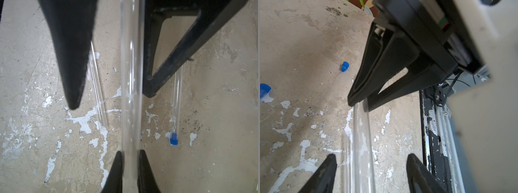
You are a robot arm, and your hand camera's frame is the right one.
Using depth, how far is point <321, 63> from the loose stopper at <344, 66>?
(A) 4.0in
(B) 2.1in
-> (B) 2.1in
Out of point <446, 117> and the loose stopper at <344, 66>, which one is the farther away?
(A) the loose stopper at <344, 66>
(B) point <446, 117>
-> (B) point <446, 117>
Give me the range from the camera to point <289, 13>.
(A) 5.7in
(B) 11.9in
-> (B) 11.9in
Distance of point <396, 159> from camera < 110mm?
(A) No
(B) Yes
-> (A) No
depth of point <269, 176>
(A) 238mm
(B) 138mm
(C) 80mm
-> (B) 138mm
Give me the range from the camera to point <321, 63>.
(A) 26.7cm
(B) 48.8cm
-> (A) 26.7cm
